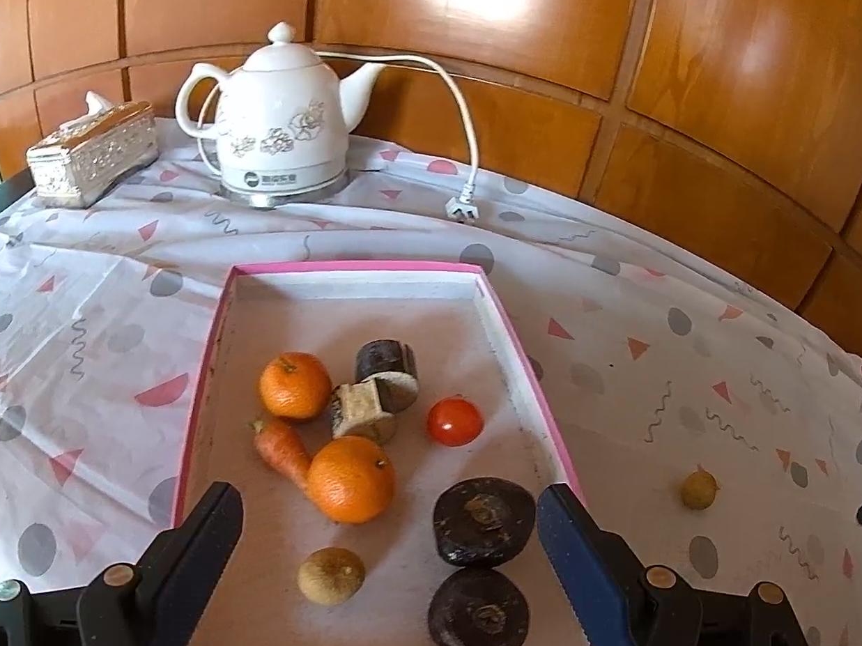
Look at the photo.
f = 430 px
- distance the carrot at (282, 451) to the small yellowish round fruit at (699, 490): 256mm
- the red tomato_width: 32mm
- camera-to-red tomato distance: 222mm
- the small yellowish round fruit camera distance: 215mm
